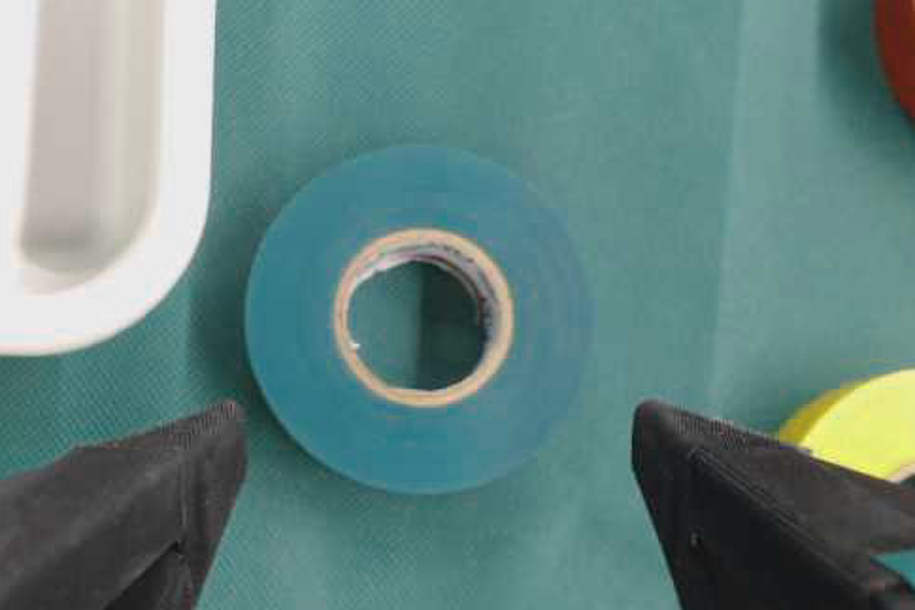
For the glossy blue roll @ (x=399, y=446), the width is 7 cm.
